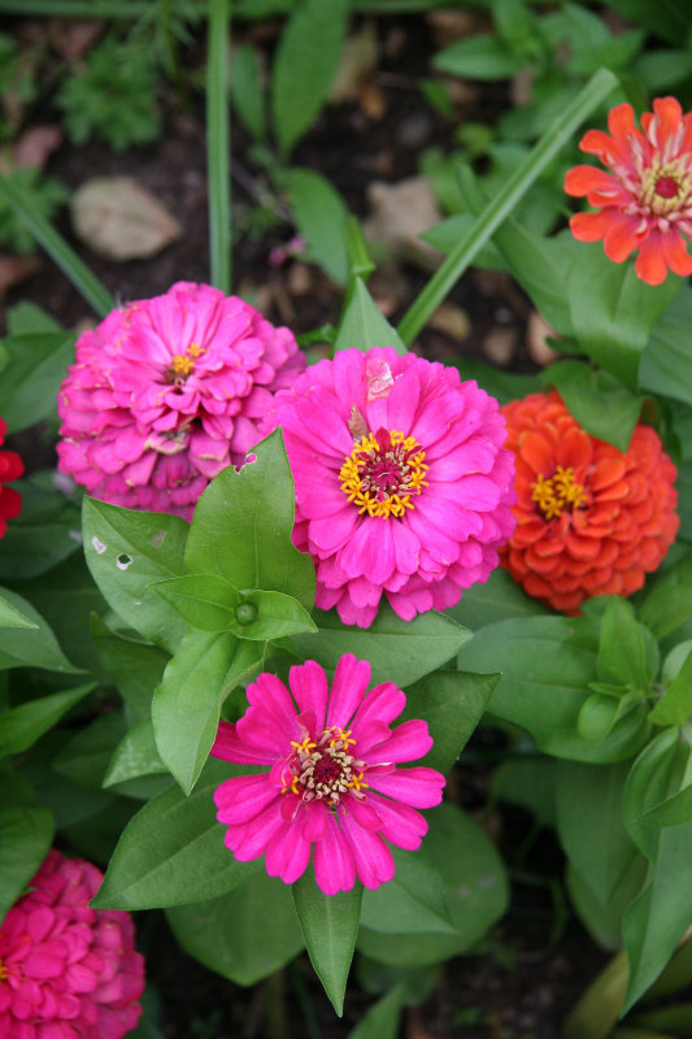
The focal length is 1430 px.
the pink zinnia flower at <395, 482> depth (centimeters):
40.4
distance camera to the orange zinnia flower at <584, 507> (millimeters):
477
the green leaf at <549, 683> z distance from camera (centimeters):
45.6
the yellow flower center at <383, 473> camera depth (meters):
0.405
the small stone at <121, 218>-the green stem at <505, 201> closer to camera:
green stem
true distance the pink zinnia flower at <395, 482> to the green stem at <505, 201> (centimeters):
12.7
